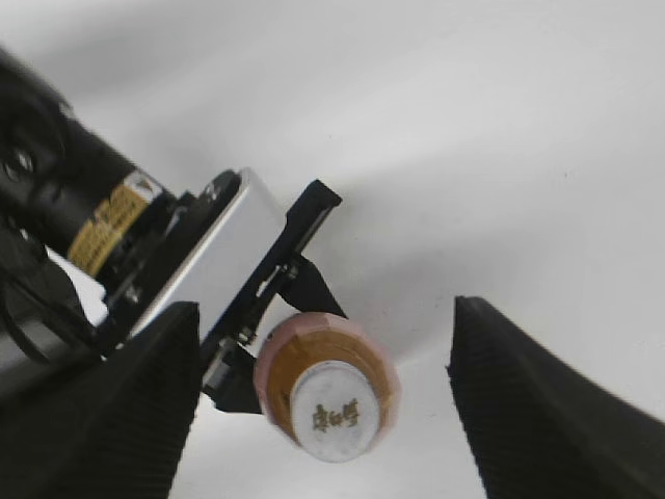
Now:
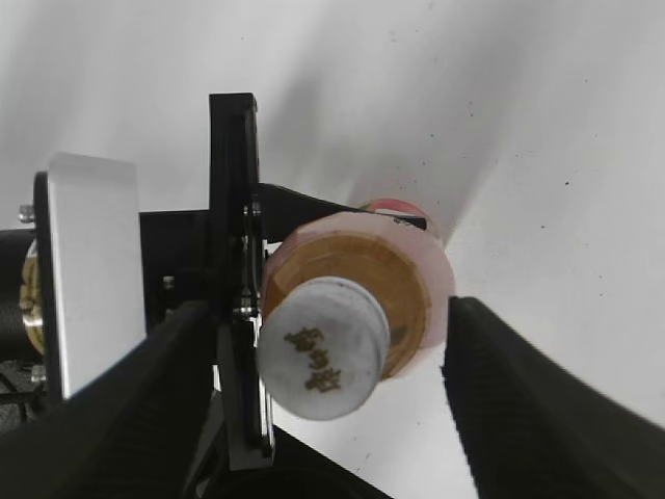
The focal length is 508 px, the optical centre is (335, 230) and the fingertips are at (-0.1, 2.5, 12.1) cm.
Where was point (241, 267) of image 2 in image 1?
[252, 306]
